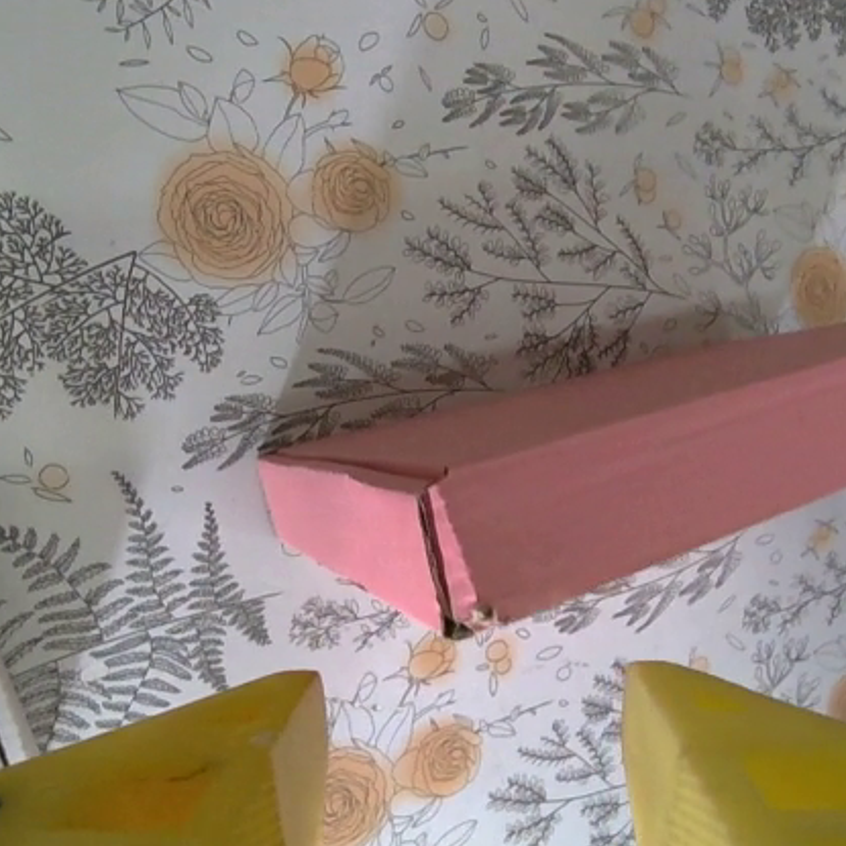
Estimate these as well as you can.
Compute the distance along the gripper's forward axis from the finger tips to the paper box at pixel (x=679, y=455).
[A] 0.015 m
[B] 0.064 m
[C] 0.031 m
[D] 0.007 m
B
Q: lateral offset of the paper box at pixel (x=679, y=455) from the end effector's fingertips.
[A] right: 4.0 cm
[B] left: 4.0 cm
A
